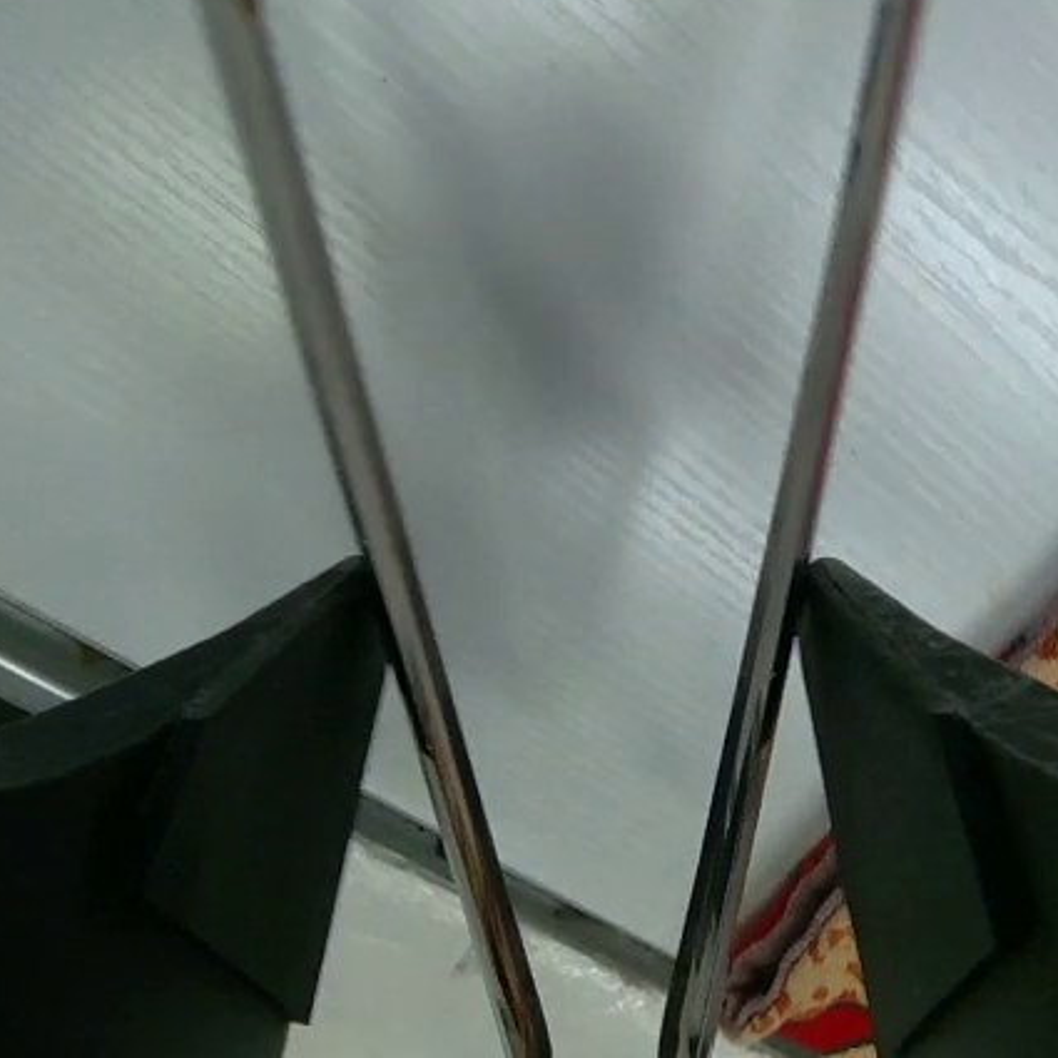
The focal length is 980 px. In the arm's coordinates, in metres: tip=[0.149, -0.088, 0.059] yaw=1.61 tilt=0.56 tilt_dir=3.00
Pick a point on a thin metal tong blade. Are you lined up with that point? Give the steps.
Thin metal tong blade: at (302, 312)
Where the gripper would land: (571, 467)
Offset right in the image ~ -0.050 m
Offset up in the image ~ 0.033 m
Image right, in the arm's axes = (cos(yaw), sin(yaw)) = (cos(1.61), sin(1.61)) = (-0.039, 0.999)
Image up, in the arm's axes = (-sin(yaw), cos(yaw)) = (-0.999, -0.039)
Move = offset right * image right + offset up * image up = -0.050 * (-0.039, 0.999) + 0.033 * (-0.999, -0.039) = (-0.031, -0.051) m
Target = tip + move = (0.149, -0.088) + (-0.031, -0.051) = (0.118, -0.139) m
Distance to move = sqrt((-0.031)**2 + (-0.051)**2) = 0.060 m
Lined up (within 0.02 m)? 0.060 >= 0.02, so no
